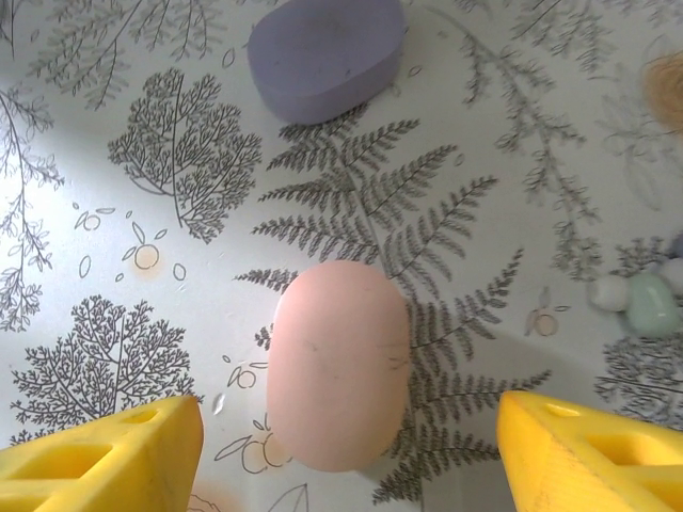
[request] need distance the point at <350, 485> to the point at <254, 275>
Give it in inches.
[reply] 3.0
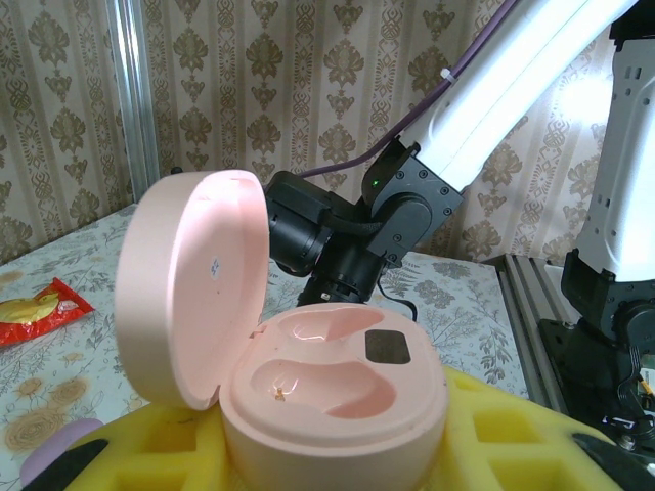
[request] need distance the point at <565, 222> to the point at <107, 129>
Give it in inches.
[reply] 32.8
